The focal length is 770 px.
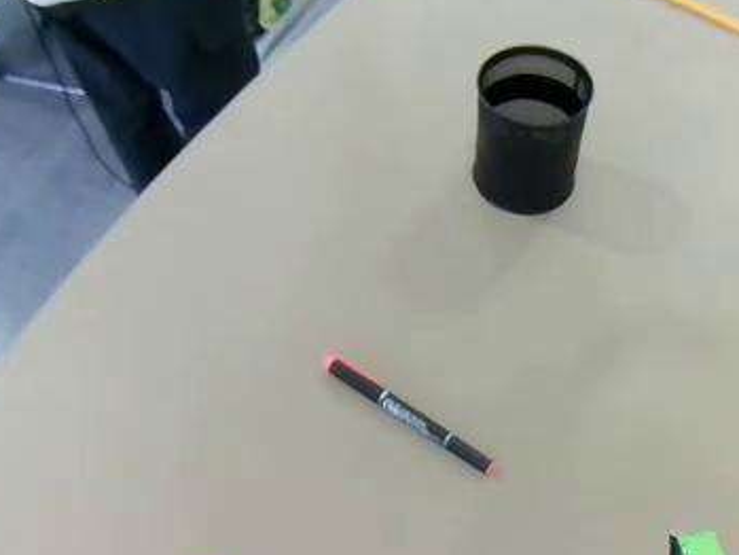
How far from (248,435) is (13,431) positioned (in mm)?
186

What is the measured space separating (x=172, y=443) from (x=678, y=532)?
1.129ft

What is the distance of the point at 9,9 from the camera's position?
2408 mm

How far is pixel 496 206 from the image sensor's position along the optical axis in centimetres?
59.1

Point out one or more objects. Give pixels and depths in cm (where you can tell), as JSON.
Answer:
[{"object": "orange-yellow pencil", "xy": [682, 1], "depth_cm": 71.1}, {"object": "black mesh pen holder", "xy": [532, 126]}]

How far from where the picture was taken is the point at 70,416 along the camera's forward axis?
1.730ft

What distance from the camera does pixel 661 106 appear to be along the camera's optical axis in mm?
638

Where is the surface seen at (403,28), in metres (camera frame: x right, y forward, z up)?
(0.029, 0.713, 0.239)

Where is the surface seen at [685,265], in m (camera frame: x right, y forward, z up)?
(0.238, 0.550, 0.012)

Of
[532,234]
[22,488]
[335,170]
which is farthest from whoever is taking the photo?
[335,170]

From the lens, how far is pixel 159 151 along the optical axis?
146.3cm

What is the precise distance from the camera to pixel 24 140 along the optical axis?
2048 millimetres

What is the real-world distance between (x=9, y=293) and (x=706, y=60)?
165.3 centimetres

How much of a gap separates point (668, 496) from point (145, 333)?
1.276 feet

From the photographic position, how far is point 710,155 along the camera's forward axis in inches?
23.88

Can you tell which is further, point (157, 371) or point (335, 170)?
point (335, 170)

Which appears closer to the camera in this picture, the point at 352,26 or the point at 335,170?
the point at 335,170

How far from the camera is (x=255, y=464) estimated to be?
49.7 centimetres
